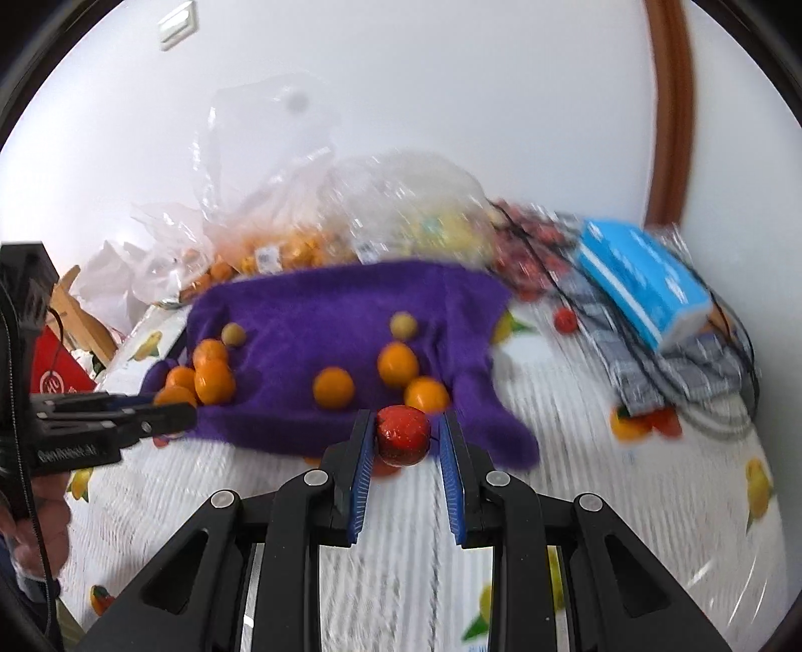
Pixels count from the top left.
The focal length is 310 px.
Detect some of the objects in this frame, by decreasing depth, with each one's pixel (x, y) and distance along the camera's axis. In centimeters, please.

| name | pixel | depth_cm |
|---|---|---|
| orange fruit | [220, 272] | 43.5 |
| clear plastic bag | [175, 269] | 36.5 |
| purple cloth | [297, 325] | 33.2 |
| small yellowish-brown fruit | [233, 335] | 30.6 |
| clear plastic bag | [407, 204] | 30.2 |
| small yellowish-brown fruit | [403, 326] | 28.2 |
| orange fruit | [208, 349] | 27.3 |
| clear plastic bag | [263, 152] | 27.2 |
| orange fruit | [397, 365] | 24.0 |
| orange fruit | [215, 382] | 23.9 |
| orange fruit | [334, 388] | 23.3 |
| orange fruit | [427, 394] | 21.1 |
| blue tissue pack | [663, 301] | 20.2 |

